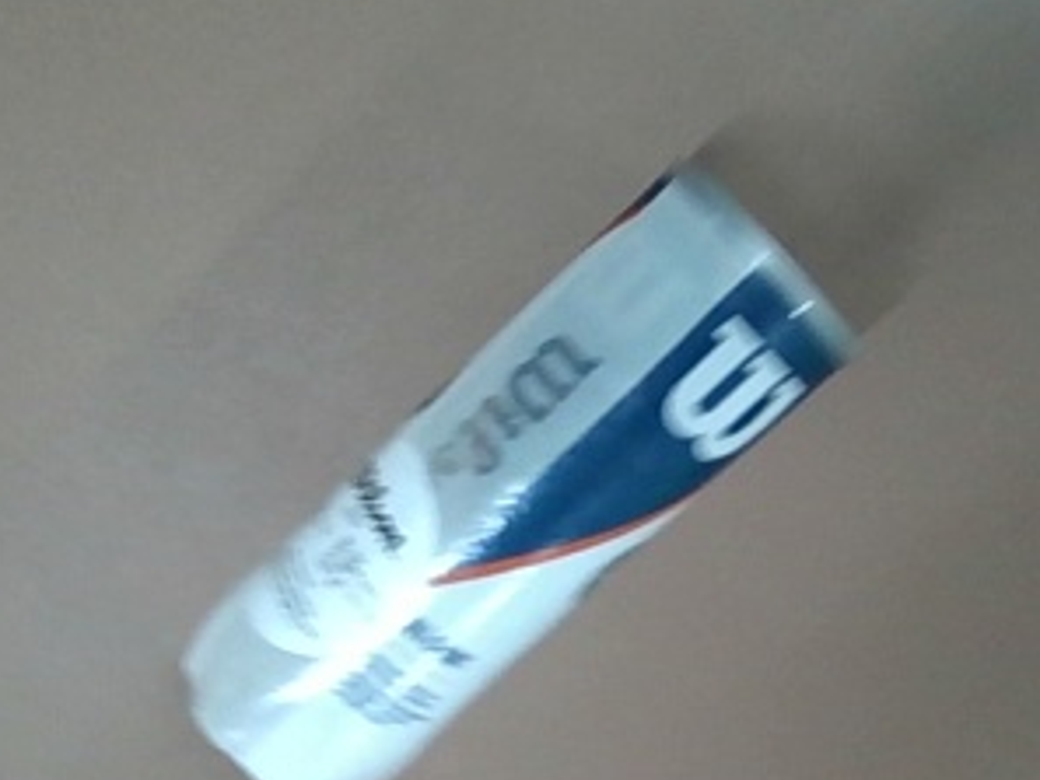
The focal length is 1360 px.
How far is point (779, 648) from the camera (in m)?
0.448
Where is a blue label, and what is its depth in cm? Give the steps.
Position in the image: (747, 358)
Edge pixels: (515, 569), (802, 312)
Span in pixels = sqrt((802 - 515)**2 + (569 - 312)**2) = 385 px
True span ~ 10.1 cm
Distance from the camera = focal length * true span / span in pixels = 1360 * 10.1 / 385 = 35.7 cm
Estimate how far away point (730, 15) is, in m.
0.401
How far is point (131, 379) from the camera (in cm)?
43.9
